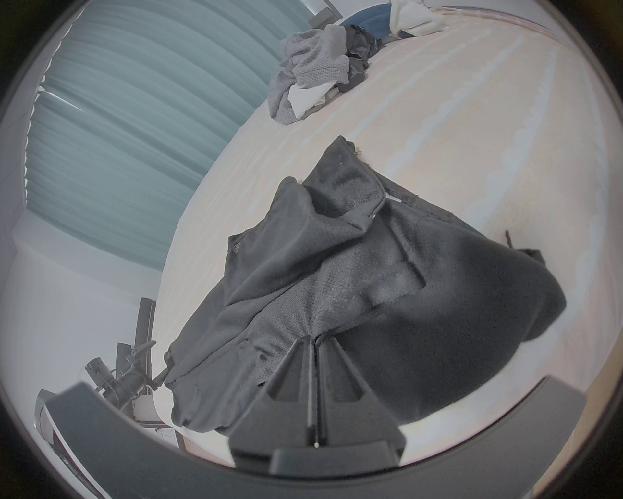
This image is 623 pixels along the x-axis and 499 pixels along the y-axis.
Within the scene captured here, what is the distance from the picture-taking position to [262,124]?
0.511 metres

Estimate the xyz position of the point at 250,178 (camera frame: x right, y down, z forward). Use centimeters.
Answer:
(-12.3, -14.5, 31.8)

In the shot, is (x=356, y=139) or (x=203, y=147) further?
(x=203, y=147)

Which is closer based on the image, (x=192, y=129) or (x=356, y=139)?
(x=356, y=139)

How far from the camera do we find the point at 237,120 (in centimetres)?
108.1

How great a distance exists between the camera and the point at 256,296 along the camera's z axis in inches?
5.87

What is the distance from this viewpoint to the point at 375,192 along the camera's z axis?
0.108 metres

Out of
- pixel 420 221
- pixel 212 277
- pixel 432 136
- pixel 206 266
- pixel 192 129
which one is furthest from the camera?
pixel 192 129

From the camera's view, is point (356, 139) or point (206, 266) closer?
point (356, 139)

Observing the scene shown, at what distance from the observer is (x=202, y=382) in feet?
0.573

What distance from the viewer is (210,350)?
181mm

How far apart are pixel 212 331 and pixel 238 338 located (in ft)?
0.225

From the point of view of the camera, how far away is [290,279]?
0.129 m

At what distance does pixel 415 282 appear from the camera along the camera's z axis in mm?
83

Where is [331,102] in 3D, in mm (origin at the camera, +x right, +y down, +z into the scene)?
(36, -259, 237)

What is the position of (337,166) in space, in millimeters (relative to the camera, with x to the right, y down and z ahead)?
(23, -70, 133)

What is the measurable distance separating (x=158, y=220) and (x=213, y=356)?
2.043m

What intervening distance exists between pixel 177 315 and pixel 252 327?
1.435 ft

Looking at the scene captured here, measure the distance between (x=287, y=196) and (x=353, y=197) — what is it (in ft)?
0.227

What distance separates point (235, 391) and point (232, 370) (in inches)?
0.88

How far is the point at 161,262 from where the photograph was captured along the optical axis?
185.2 cm

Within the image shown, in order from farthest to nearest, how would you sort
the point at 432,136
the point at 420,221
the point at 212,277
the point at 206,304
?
the point at 212,277 > the point at 206,304 > the point at 432,136 > the point at 420,221

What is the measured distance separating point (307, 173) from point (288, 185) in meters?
0.044
